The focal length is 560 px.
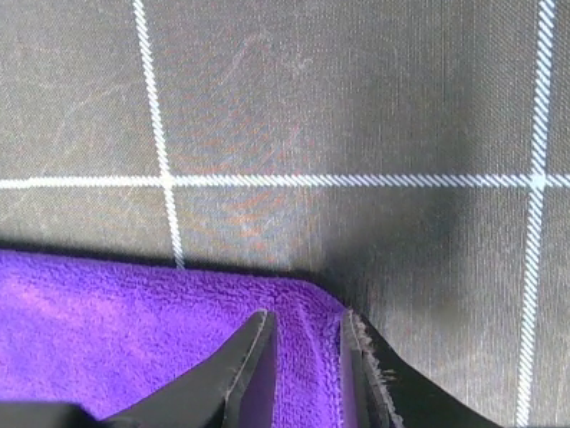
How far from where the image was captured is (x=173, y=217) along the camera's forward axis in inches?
6.94

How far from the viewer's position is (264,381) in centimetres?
11.1

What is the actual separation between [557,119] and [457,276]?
0.151ft

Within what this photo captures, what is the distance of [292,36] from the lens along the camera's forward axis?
5.76 inches

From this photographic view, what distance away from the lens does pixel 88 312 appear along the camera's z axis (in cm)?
19.0

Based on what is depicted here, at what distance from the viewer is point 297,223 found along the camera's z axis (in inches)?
6.32

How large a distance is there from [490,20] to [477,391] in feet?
0.32

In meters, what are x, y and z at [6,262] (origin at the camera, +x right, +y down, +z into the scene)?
(-0.098, 0.017, 0.202)

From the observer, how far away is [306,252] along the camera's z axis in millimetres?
162

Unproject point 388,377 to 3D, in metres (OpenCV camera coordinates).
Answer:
(0.018, 0.028, 0.095)

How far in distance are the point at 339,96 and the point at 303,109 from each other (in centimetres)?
1.0

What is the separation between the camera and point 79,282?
189 mm

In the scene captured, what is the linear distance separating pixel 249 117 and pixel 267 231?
0.108 ft

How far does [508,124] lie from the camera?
0.433ft

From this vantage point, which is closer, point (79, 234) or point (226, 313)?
point (226, 313)

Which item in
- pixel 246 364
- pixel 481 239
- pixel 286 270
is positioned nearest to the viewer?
pixel 246 364

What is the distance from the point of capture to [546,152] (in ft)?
0.43

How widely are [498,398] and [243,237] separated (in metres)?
0.09

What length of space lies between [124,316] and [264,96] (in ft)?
0.28

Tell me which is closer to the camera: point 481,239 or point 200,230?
point 481,239

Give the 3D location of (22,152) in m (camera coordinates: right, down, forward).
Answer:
(-0.087, -0.020, 0.192)

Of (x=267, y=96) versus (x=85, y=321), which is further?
(x=85, y=321)

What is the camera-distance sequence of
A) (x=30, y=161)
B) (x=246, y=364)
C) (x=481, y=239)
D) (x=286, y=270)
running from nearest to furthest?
1. (x=246, y=364)
2. (x=481, y=239)
3. (x=286, y=270)
4. (x=30, y=161)
